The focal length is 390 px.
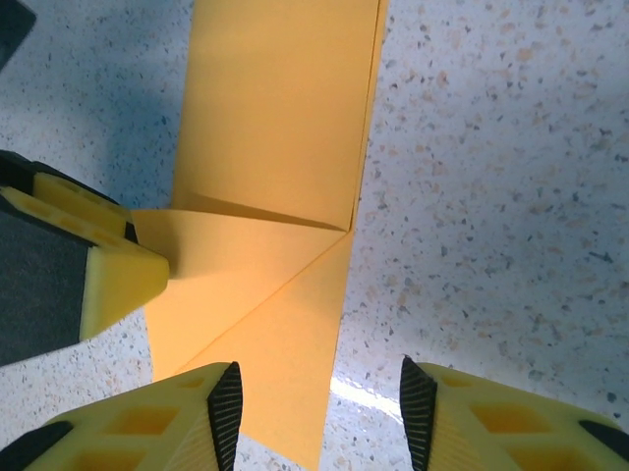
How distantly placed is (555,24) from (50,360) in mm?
320

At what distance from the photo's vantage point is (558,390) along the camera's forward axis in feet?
0.36

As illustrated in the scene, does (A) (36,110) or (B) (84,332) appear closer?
(B) (84,332)

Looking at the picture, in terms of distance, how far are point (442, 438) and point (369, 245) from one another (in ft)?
0.26

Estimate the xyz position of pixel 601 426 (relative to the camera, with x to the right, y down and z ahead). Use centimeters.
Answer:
(4.6, 3.0, 6.1)

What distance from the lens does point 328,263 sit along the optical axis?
0.482 feet

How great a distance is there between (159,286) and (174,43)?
0.410ft

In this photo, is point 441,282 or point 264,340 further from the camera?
point 264,340

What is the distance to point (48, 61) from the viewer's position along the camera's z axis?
0.26 meters

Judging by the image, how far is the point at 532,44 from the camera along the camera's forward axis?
113 millimetres

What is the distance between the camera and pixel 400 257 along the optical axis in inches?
5.22

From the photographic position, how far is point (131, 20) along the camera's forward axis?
21.3cm

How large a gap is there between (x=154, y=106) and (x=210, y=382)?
17.1 centimetres

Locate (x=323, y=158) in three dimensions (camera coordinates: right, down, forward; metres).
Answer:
(0.003, -0.031, 0.149)

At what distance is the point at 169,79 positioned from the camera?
7.72 inches

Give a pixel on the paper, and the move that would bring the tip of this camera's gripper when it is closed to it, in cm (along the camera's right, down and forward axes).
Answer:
[279,128], offset (-1.6, -8.1, 6.6)

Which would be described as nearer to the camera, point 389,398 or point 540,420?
point 540,420

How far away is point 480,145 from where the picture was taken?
0.12m
